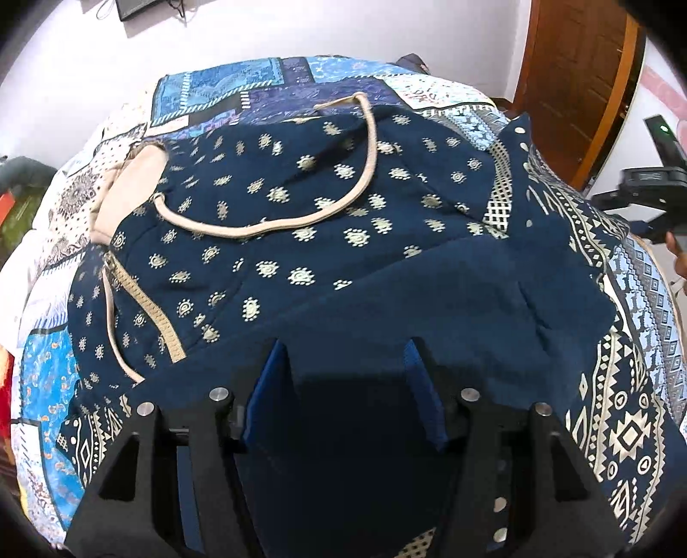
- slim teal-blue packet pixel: Not in view
